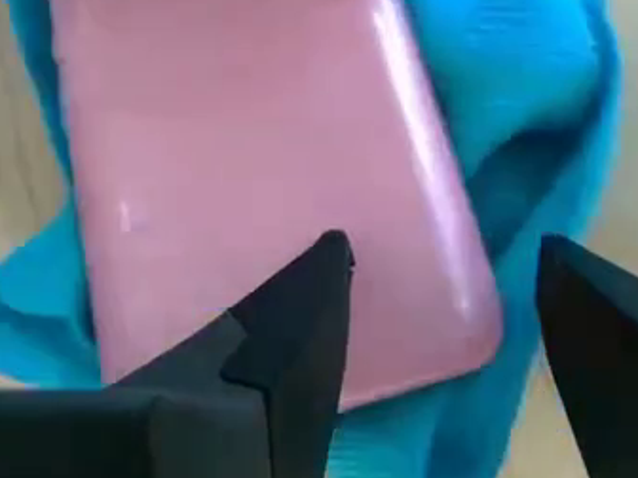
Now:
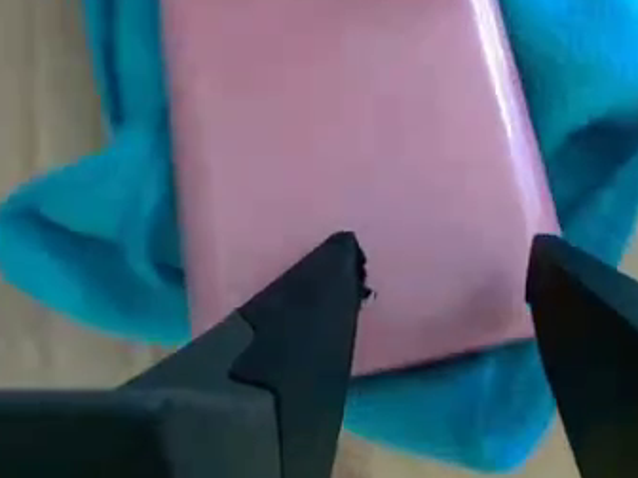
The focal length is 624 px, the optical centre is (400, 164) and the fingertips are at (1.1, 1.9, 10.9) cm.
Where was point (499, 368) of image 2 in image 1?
[448, 404]
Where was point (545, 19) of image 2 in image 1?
[457, 26]
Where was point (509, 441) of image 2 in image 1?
out of view
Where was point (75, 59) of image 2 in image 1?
[46, 153]
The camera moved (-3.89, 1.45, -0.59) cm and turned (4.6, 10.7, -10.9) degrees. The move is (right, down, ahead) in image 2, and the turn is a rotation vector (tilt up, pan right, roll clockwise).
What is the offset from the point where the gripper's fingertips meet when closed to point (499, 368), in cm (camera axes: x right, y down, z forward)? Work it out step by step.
Match in image 1: (448, 404)
Lens distortion: small
Corrected for the turn = (448, 404) rotated by (-4.6, -10.7, 10.9) degrees = (278, 460)
Disparity in x = 278 - 499 = -221 px
Pixels from centre = 278 - 400 = -122 px
Depth = (focal length × move right - pixels from centre × move ahead) / disparity = (624 × (-3.89) - (-122) × (-0.59)) / (-221) = (-2427.36 - 71.98) / (-221) = -2499.34 / (-221) = 11.3 cm
Right of the camera = (x - centre x) × depth / focal length = (499 - 400) × 11.3 / 624 = 1.8 cm
Down from the camera = (y - centre y) × depth / focal length = (368 - 164) × 11.3 / 624 = 3.7 cm
Offset = (right, down, depth) - fingertips = (1.8, 3.7, 11.3) - (1.1, 1.9, 10.9) = (0.7, 1.8, 0.4) cm
Between the fingers? no
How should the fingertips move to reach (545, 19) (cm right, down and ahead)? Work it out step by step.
Match in image 1: (457, 26)
Lens distortion: small
Corrected for the turn = (457, 26) rotated by (-4.6, -10.7, 10.9) degrees = (361, 80)
Disparity in x = 361 - 545 = -184 px
Pixels from centre = 361 - 400 = -39 px
Depth = (focal length × move right - pixels from centre × move ahead) / disparity = (624 × (-3.89) - (-39) × (-0.59)) / (-184) = (-2427.36 - 23.01) / (-184) = -2450.37 / (-184) = 13.3 cm
Right of the camera = (x - centre x) × depth / focal length = (545 - 400) × 13.3 / 624 = 3.1 cm
Down from the camera = (y - centre y) × depth / focal length = (19 - 164) × 13.3 / 624 = -3.1 cm
Offset = (right, down, depth) - fingertips = (3.1, -3.1, 13.3) - (1.1, 1.9, 10.9) = (2.0, -5.0, 2.4) cm
Between the fingers? no
